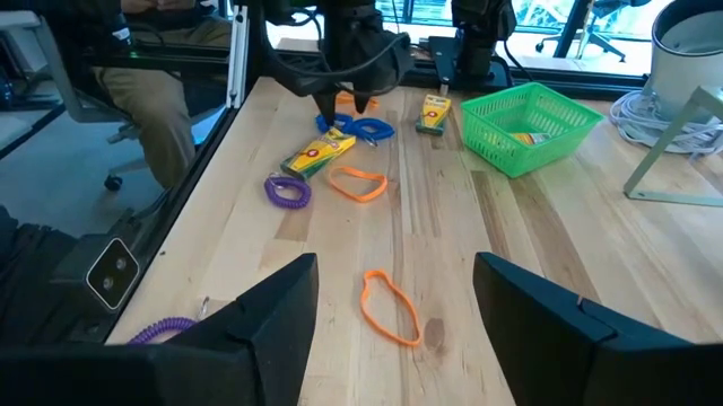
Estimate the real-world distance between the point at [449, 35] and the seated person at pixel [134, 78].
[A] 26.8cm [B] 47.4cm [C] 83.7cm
C

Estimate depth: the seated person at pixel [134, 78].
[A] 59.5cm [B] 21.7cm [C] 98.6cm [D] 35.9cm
C

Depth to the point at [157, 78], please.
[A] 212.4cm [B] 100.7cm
B

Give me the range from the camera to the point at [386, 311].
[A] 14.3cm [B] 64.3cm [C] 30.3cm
C

